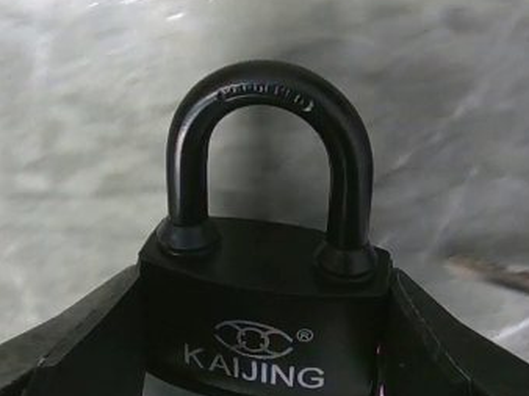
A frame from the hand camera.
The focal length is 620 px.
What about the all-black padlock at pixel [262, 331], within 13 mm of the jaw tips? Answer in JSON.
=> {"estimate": false}
